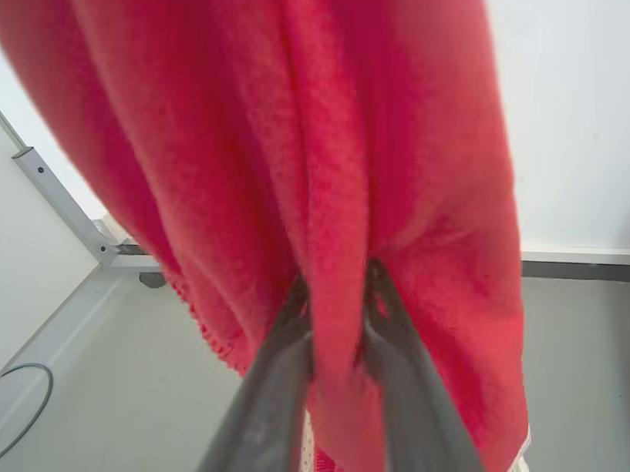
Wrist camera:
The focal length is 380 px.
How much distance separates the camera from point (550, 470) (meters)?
Roughly 0.430 meters from the viewpoint.
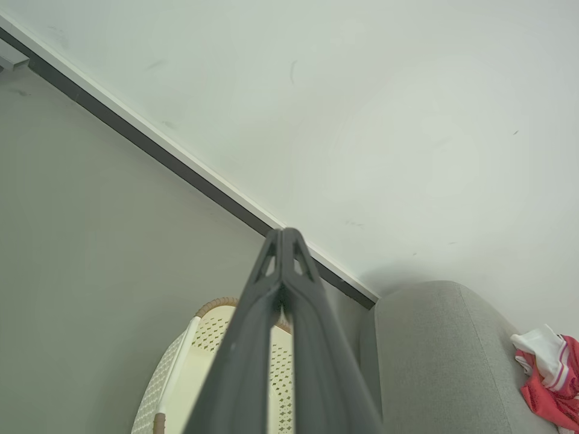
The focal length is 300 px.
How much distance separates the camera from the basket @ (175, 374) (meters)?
Roughly 0.318 meters from the viewpoint.
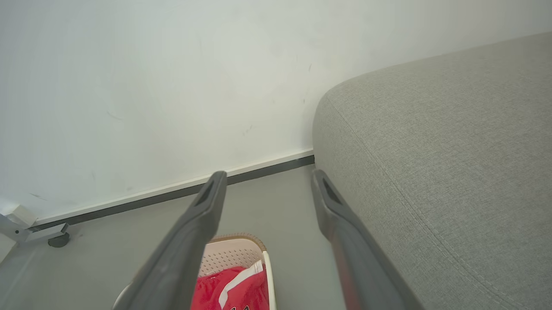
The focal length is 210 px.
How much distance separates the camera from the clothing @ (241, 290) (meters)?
Roughly 0.418 meters from the viewpoint.
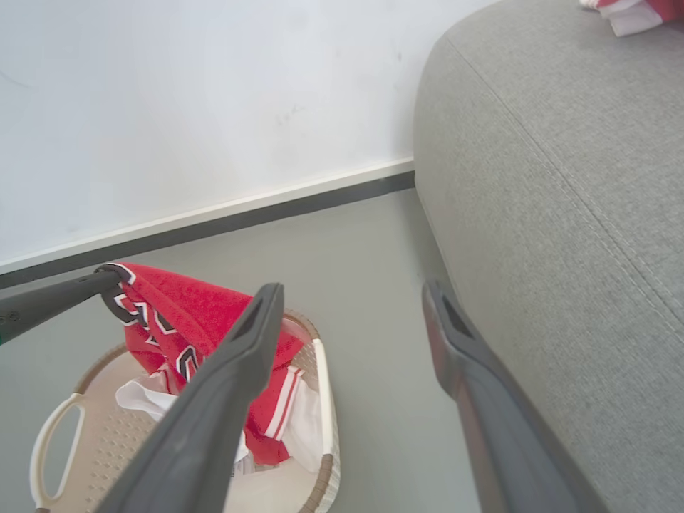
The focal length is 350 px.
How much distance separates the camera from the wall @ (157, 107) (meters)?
Roughly 0.582 meters from the viewpoint.
